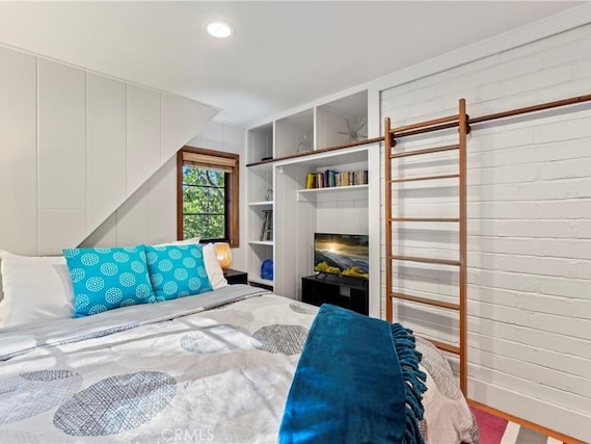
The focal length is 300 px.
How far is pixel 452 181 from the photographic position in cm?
226

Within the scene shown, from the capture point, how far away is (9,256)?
71.4 inches

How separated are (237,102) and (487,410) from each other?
327 centimetres

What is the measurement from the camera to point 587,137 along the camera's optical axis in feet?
5.78

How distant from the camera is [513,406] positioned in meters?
1.97

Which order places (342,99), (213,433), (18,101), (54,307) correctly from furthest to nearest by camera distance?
(342,99) > (18,101) > (54,307) > (213,433)

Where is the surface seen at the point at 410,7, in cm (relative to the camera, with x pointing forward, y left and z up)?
(171, -65, 121)

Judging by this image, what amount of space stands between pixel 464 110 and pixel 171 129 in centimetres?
234

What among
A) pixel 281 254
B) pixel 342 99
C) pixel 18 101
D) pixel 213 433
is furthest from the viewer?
pixel 281 254

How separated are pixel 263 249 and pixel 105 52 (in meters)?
2.64

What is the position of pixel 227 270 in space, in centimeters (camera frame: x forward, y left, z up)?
(334, 75, -54)

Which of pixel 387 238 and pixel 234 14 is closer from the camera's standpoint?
pixel 234 14

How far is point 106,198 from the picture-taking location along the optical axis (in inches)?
92.0

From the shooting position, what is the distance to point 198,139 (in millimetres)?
3424

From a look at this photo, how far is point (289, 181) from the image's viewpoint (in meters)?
3.59

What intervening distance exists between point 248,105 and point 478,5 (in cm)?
210

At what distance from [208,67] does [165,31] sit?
46 cm

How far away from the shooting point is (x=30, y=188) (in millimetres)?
2023

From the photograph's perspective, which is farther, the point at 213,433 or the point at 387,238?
the point at 387,238

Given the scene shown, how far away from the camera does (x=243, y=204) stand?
3.87 m

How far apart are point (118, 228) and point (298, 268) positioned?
1969 mm

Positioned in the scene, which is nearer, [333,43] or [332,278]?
[333,43]

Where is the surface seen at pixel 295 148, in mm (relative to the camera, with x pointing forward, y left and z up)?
(3752, 2, 915)
